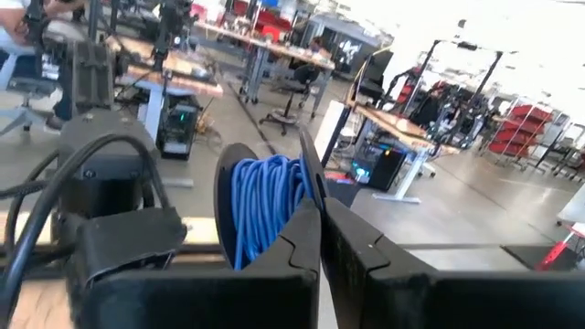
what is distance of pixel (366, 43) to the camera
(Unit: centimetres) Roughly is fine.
Its depth is about 500 cm.
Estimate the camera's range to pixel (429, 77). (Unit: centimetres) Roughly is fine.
I'd say 370 cm.
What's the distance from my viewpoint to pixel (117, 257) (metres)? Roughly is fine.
Estimated at 0.17 m.
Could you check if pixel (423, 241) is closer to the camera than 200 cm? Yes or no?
No
